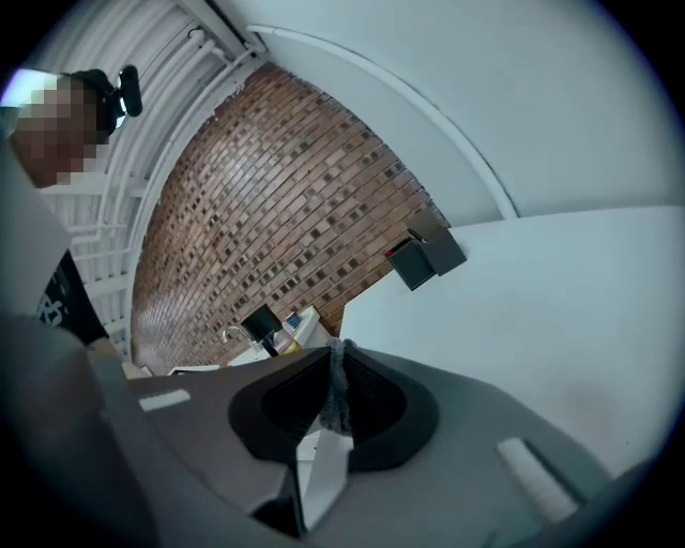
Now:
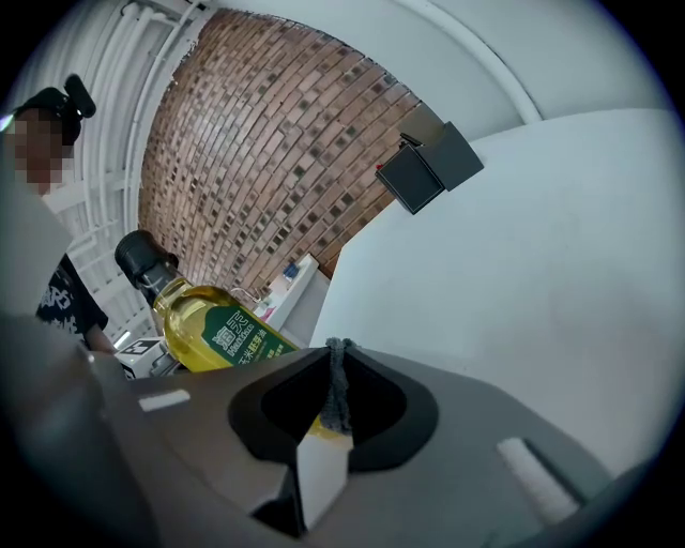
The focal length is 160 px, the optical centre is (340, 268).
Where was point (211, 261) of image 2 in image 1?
[212, 294]
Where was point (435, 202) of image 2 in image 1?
[428, 284]
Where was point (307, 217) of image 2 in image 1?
[316, 274]
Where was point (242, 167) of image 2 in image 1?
[264, 218]
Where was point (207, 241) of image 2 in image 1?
[213, 275]
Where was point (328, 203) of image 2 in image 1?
[336, 265]
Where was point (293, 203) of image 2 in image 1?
[305, 260]
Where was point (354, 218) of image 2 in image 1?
[357, 280]
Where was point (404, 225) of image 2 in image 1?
[402, 298]
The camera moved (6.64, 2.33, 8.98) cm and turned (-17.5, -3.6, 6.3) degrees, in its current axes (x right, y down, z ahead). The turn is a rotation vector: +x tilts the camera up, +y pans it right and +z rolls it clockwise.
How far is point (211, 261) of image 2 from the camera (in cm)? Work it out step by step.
In image 1: (212, 294)
Lens distortion: too large to triangulate
Depth by eye: about 94.9 cm
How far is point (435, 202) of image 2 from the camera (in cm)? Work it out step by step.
In image 1: (428, 284)
Lens distortion: too large to triangulate
Depth by eye: about 26.1 cm
